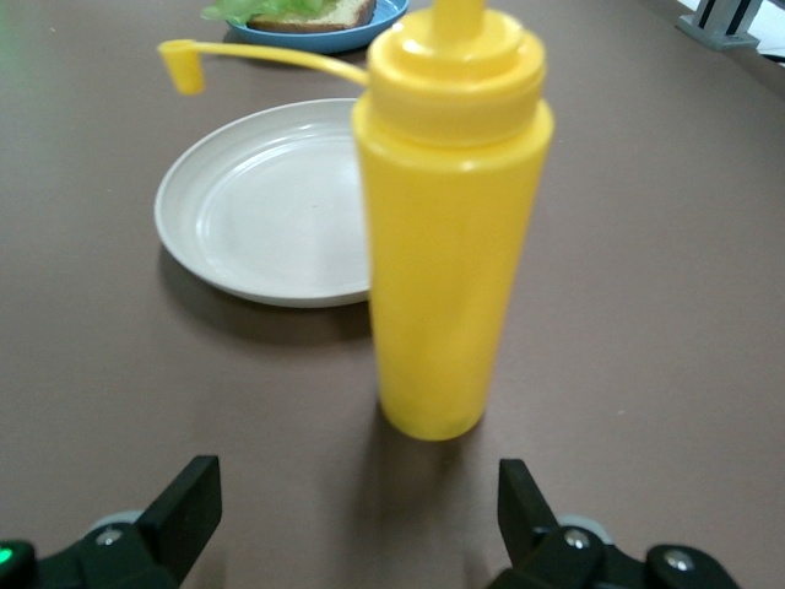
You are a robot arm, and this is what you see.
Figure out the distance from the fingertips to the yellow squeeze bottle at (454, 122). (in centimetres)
approximately 12.0 cm
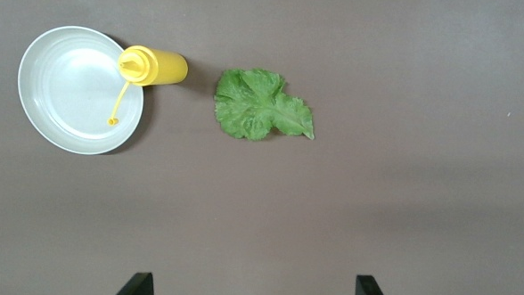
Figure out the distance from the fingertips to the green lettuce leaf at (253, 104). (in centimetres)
approximately 40.9 cm
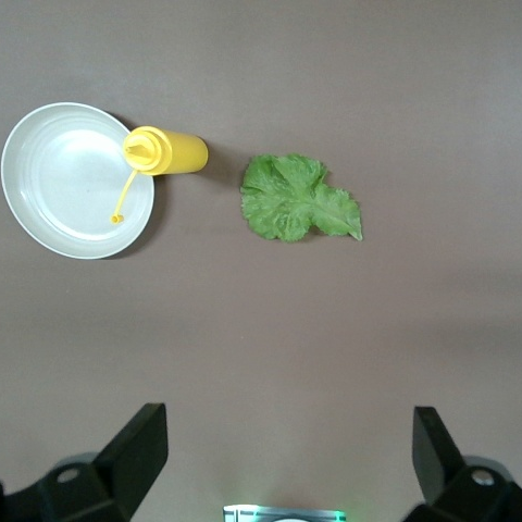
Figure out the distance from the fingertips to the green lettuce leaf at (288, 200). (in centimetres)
approximately 40.9 cm
